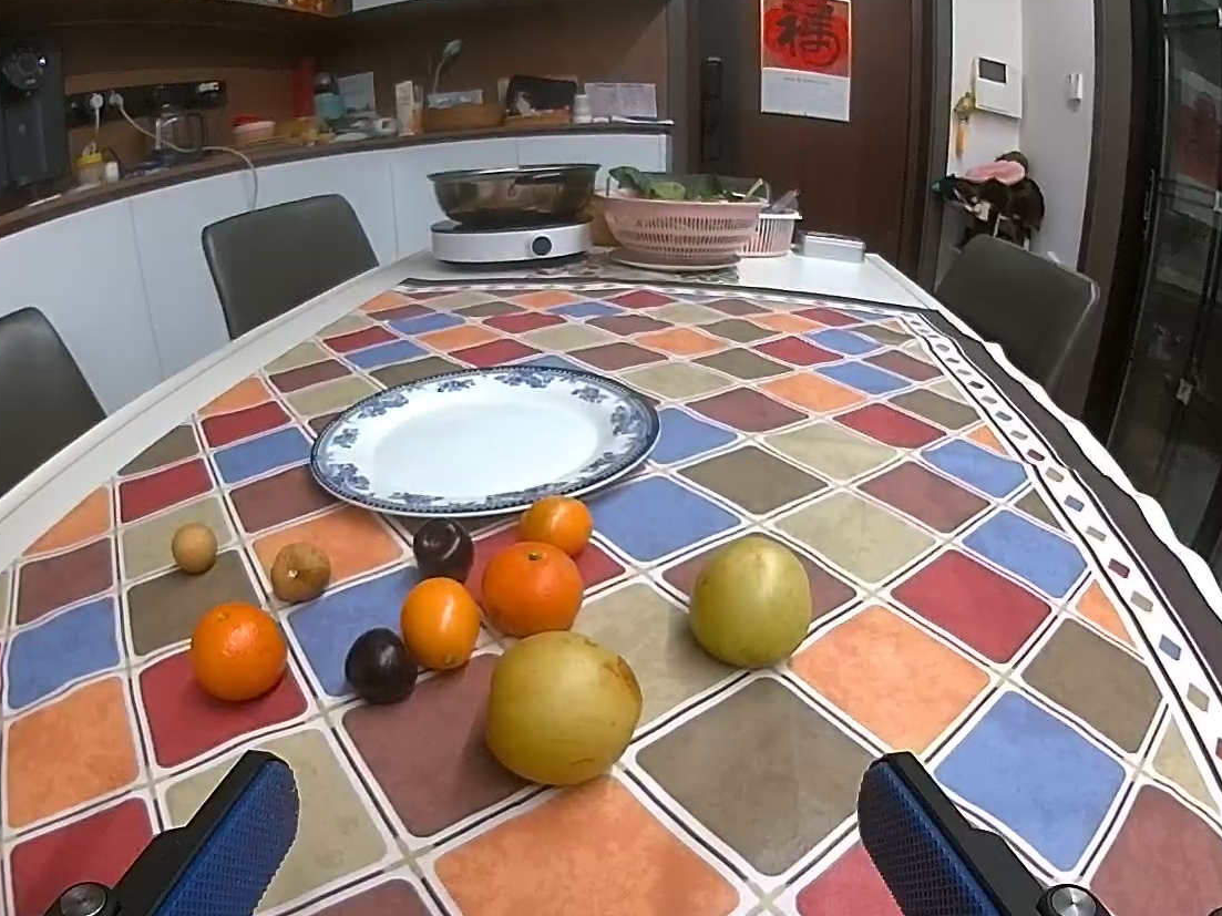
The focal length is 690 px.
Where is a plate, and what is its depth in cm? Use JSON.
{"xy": [460, 443], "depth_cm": 42.8}
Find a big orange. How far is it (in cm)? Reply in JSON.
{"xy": [238, 648], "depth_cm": 23.5}
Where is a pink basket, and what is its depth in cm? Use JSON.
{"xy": [694, 233], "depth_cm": 83.2}
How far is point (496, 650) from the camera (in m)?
0.273
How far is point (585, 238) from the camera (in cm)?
94.7
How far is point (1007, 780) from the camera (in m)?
0.204
